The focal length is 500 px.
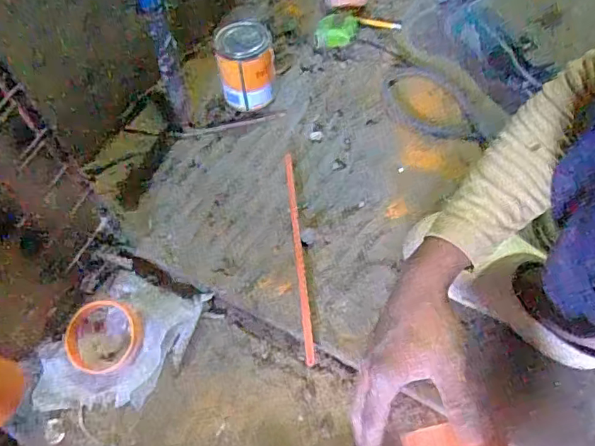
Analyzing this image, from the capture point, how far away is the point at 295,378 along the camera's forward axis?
62.9 cm

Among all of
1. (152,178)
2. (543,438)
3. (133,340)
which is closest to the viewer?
(543,438)

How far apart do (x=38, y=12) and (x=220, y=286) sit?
1.294 ft

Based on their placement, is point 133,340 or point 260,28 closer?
point 133,340

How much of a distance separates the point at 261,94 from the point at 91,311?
404mm

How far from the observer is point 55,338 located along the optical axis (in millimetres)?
635

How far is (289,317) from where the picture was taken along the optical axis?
65.5 cm

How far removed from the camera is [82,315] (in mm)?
646

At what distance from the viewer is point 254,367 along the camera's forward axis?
2.093 feet

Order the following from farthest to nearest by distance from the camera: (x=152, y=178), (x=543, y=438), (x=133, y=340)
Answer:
(x=152, y=178), (x=133, y=340), (x=543, y=438)

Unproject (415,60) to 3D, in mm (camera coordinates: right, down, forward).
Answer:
(192, -264, 827)

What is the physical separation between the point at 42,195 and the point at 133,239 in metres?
0.126

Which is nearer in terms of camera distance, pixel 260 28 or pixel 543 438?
pixel 543 438

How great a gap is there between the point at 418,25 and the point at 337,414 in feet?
2.110

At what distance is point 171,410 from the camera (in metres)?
0.619

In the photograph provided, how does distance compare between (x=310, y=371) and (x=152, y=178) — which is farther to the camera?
(x=152, y=178)

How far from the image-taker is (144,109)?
77.4 cm

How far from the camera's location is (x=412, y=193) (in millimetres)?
713

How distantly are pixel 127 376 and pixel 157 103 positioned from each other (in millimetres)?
405

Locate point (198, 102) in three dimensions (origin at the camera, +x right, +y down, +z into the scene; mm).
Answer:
(-157, -190, 796)

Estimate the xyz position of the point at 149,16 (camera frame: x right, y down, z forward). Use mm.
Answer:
(-190, -267, 648)

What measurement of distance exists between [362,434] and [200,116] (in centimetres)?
54.1

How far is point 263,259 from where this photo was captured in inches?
27.09
